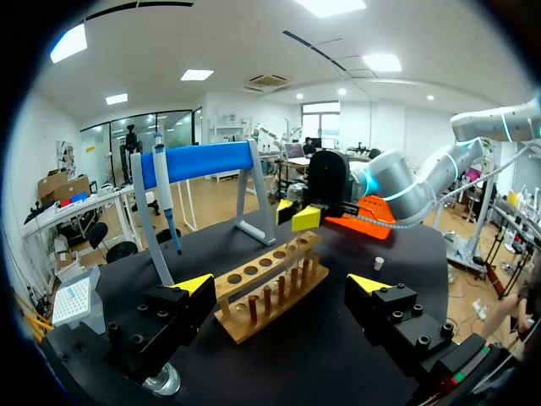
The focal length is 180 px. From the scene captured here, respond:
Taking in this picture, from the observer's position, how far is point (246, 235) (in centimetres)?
52.3

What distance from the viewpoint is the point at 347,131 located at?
4.99 meters

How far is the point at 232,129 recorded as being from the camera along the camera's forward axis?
4.52 meters

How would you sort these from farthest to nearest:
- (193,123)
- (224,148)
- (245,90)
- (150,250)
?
(193,123) → (245,90) → (224,148) → (150,250)

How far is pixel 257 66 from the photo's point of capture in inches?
103.01

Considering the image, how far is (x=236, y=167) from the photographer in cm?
39.8

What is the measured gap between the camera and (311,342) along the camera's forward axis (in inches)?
8.62

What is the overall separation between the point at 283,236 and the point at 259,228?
8.8 cm

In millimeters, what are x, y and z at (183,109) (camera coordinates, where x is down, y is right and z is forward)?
(-3282, -3060, 4469)

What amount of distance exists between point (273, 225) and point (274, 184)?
2.76 meters

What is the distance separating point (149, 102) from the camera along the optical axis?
3461 mm

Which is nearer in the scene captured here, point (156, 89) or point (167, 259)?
point (167, 259)

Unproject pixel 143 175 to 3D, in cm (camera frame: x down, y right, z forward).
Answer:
(-6.7, -25.0, 25.5)

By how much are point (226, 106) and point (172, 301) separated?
209.35 inches

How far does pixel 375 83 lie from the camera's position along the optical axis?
8.952 feet

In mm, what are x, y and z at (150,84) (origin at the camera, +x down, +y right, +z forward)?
(-2800, -2814, 2385)

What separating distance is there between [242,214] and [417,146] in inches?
199.54

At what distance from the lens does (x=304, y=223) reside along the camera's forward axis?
222mm

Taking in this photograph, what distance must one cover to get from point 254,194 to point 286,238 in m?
2.99

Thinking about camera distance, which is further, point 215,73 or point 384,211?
point 215,73

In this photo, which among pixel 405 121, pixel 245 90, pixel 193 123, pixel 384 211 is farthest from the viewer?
pixel 193 123

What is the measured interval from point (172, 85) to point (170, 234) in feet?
12.34

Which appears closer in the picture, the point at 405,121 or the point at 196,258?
the point at 196,258
